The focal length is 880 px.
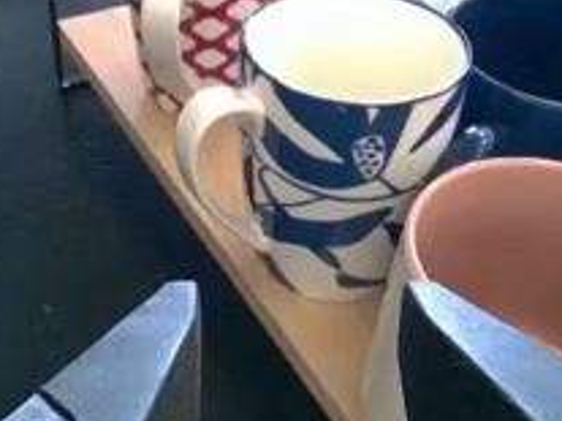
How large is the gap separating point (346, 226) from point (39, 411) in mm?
255

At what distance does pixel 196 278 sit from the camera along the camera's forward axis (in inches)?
17.08

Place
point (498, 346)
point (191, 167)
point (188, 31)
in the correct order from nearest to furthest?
point (498, 346) → point (191, 167) → point (188, 31)

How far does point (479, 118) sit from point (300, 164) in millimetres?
75

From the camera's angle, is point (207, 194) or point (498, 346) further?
point (207, 194)

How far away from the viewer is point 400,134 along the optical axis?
0.971 feet

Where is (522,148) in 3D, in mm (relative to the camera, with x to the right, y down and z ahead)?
(90, -24, 337)

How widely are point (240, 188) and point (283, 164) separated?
5.4 centimetres

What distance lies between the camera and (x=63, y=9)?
629 mm

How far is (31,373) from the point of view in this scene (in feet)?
1.256

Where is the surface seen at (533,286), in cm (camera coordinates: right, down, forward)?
(8.6, 2.6, 30.7)

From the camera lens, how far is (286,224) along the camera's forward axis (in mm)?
335

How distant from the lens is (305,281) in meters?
0.355

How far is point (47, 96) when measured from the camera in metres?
0.543

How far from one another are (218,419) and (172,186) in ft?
0.389

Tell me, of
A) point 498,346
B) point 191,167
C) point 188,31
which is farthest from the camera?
point 188,31

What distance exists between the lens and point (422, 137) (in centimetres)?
30.2

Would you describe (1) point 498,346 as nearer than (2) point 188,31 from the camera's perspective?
Yes

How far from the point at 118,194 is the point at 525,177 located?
0.251 m

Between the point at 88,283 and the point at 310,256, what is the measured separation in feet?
0.442

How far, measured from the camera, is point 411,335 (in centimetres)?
10.8

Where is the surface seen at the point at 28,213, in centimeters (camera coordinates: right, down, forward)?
(-13.4, 0.1, 46.1)

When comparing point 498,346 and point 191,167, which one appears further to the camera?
point 191,167
